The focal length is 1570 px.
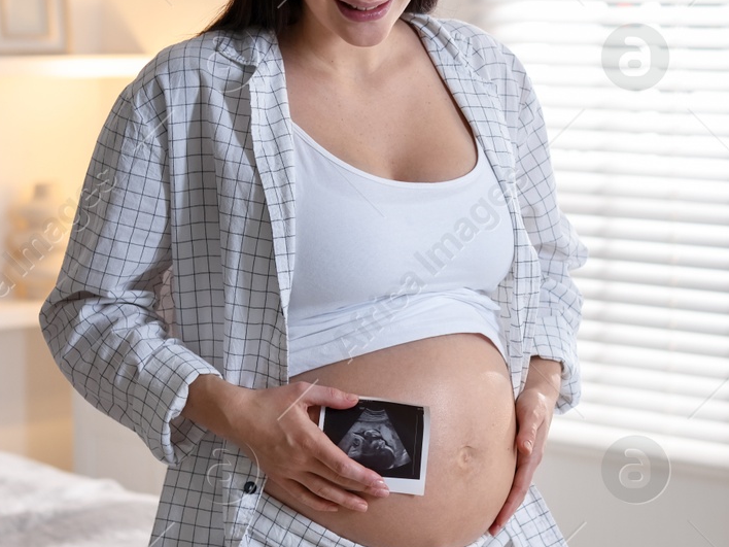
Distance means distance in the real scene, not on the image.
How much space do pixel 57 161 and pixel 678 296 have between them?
6.53 ft

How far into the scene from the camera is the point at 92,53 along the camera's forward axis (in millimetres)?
4636

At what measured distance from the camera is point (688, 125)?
11.0ft

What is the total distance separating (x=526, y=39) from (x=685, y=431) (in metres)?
0.98

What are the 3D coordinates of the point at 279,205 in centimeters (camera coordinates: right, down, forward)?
(-7, -6, 135)

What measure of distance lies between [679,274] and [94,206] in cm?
221

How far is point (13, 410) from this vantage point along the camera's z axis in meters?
4.45

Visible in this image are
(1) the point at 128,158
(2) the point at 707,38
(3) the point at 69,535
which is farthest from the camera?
(2) the point at 707,38

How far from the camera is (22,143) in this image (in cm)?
447

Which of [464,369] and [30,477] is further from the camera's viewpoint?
[30,477]

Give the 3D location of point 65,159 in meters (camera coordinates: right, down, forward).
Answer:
(-0.87, -0.33, 4.59)

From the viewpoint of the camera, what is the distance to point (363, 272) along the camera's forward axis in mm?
1383

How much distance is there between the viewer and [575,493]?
3.60m

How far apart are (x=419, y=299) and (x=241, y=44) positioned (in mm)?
287

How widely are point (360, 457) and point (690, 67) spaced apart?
2179 millimetres

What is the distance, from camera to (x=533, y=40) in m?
3.63

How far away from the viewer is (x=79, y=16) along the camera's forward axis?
4.60m

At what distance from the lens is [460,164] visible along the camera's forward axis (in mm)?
1478

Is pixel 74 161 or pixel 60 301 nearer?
pixel 60 301

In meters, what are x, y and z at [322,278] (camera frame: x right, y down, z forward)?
(-0.04, 0.00, 1.37)

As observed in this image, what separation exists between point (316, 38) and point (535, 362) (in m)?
0.39

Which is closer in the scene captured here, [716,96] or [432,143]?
[432,143]

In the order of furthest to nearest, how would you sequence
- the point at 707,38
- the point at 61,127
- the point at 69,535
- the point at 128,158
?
the point at 61,127
the point at 707,38
the point at 69,535
the point at 128,158
